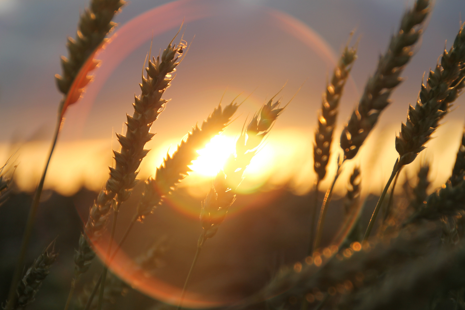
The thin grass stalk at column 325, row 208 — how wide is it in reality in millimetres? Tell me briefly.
About 3 mm across.
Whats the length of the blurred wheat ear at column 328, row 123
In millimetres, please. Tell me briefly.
Maybe 126 mm.
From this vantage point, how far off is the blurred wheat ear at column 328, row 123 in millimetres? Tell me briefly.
That's 161 mm.
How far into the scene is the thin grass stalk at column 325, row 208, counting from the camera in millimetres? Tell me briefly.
Roughly 143 mm from the viewpoint.
